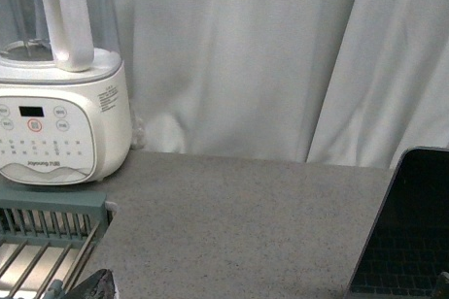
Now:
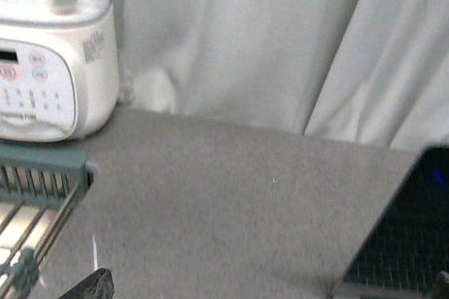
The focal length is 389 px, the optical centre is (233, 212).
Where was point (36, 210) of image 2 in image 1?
[61, 249]
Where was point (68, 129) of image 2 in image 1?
[88, 172]
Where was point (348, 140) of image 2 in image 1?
[348, 164]
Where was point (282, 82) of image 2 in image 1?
[281, 116]
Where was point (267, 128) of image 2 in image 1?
[271, 160]
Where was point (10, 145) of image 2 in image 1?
[36, 191]
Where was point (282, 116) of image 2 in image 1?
[284, 148]
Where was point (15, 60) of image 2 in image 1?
[41, 115]
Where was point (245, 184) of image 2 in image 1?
[254, 211]
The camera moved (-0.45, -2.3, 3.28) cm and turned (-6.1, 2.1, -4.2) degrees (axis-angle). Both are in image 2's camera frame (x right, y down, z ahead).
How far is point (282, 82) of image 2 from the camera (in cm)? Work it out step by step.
Same point in image 1: (281, 116)
Lens distortion: small
Corrected for the turn = (281, 116) rotated by (6.1, -2.1, 4.2) degrees = (277, 75)
Parallax in y = 75 - 82 = -7 px, too small to triangulate
Depth by eye: about 62.1 cm
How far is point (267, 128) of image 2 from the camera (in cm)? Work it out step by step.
Same point in image 1: (271, 160)
Lens distortion: small
Corrected for the turn = (271, 160) rotated by (6.1, -2.1, 4.2) degrees = (263, 120)
Parallax in y = 120 - 128 = -8 px, too small to triangulate
Depth by eye: about 68.6 cm
